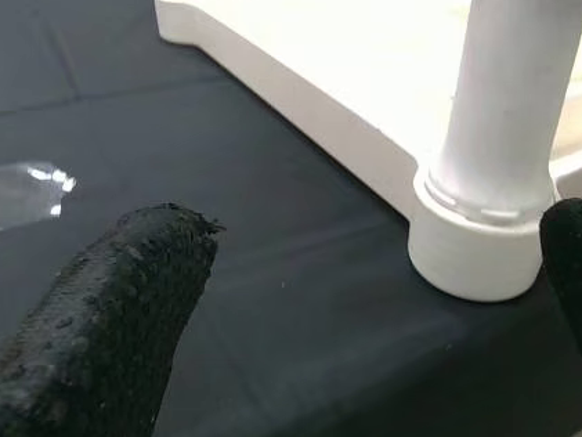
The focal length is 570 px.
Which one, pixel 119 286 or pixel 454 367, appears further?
pixel 454 367

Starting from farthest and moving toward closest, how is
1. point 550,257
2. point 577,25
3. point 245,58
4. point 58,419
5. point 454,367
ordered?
1. point 245,58
2. point 454,367
3. point 577,25
4. point 550,257
5. point 58,419

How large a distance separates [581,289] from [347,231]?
0.530 feet

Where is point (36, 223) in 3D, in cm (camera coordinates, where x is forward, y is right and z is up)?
(24.5, -10.6, -0.2)

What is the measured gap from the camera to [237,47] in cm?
35.3

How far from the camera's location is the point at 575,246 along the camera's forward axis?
0.088 metres

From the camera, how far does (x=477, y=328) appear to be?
203 mm

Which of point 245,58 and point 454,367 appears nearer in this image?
point 454,367

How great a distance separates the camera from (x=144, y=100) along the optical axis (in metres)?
0.347

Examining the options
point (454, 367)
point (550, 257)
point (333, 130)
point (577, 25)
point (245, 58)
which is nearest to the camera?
point (550, 257)

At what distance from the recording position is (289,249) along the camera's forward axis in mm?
235

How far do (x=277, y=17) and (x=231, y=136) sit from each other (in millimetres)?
133

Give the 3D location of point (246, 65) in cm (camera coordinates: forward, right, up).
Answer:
(34.7, -2.7, 9.5)

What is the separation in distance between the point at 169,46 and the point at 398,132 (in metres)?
0.244

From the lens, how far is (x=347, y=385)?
0.184 meters

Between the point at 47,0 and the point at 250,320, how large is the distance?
426 millimetres

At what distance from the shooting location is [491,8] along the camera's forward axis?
15.9 centimetres

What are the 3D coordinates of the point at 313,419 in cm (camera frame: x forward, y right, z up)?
(17.7, 0.7, -6.1)

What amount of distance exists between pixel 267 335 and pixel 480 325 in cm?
7.7

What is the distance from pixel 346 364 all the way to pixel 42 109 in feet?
0.794

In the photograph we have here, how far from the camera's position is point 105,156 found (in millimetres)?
290

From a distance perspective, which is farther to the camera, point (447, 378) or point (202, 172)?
point (202, 172)

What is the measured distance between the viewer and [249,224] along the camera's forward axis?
0.248 metres
